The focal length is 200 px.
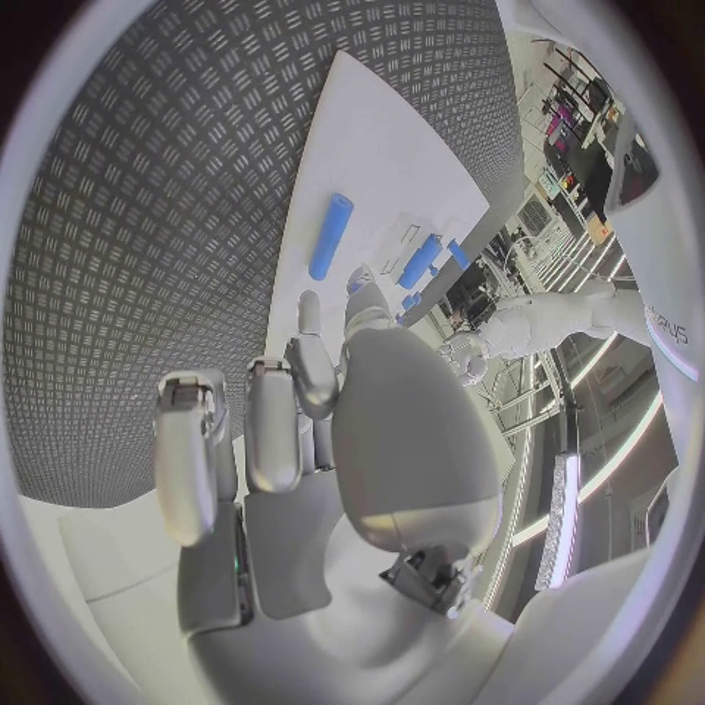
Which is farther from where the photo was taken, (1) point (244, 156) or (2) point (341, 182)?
(2) point (341, 182)

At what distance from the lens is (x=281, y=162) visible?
78 mm

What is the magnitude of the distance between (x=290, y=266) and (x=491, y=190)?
0.355 metres

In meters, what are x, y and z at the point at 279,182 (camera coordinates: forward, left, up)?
(0.086, 0.034, 0.071)

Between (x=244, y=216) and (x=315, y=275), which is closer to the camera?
(x=244, y=216)

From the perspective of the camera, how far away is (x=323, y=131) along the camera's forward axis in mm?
74

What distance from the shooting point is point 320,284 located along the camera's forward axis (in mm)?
174

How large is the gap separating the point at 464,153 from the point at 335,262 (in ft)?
0.539

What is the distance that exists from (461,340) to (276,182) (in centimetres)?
47.4

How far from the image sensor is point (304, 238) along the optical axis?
0.123m

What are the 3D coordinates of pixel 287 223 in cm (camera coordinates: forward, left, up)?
(10.7, 3.5, 6.2)

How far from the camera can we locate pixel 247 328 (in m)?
0.158

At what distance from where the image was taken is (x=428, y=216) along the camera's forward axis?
7.42 inches

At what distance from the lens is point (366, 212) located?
136mm

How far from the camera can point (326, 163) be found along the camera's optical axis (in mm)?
90

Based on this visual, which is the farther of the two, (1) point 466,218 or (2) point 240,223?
(1) point 466,218

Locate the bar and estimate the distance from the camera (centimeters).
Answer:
(329, 237), 11.4 centimeters

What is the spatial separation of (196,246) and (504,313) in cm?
53.2
